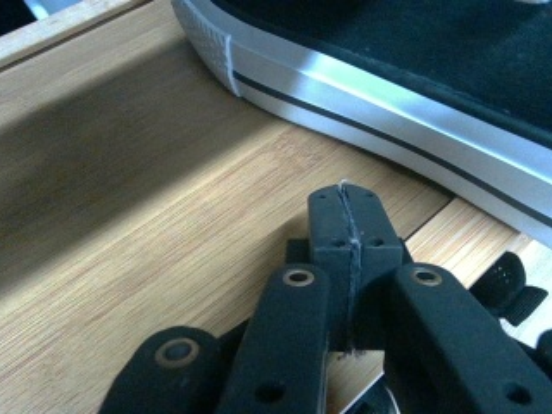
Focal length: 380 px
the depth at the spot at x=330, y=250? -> Its depth is about 7.6 cm.
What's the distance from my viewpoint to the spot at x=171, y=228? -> It's 12.5 cm away.
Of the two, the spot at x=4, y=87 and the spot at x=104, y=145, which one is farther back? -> the spot at x=4, y=87
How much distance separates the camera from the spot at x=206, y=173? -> Close to 13.6 cm.
